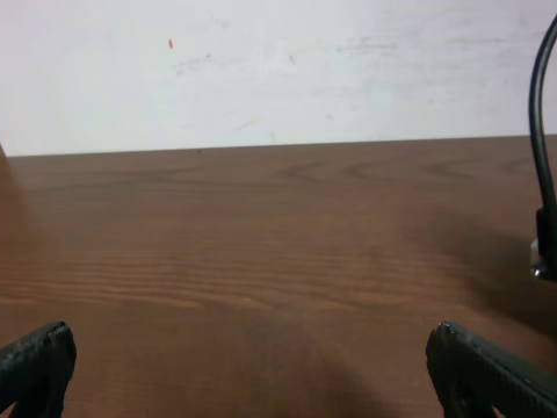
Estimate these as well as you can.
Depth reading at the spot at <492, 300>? 31.8 cm
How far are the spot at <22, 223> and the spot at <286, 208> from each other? 33.3 cm
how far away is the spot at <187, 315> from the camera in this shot 31.6 cm
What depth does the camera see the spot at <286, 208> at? 45.1 cm
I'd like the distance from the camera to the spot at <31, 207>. 48.7 cm
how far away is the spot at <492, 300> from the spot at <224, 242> 25.0 cm
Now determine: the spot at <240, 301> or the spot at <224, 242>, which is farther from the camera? the spot at <224, 242>
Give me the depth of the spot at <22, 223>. 45.4 cm
